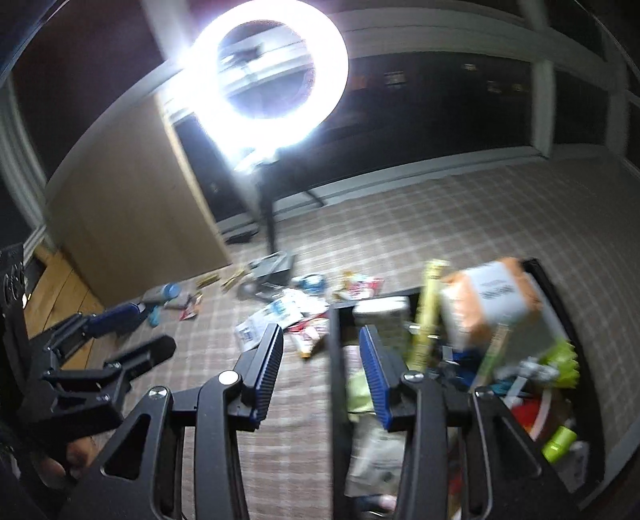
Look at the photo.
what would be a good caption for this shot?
a robot's grippers hover over a messy checked surface under a glowing ring light.
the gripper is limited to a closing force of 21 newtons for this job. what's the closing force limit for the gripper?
it's limited to 21 newtons.
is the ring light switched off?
no, it's on
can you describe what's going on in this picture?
black gripper jaws with blue pads reach over a checked surface scattered with small packets and other bits. a dark bin on the right is crammed with mixed items, and a bright ring light glows in front of dark windows.
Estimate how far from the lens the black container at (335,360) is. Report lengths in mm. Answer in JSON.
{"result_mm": 268}
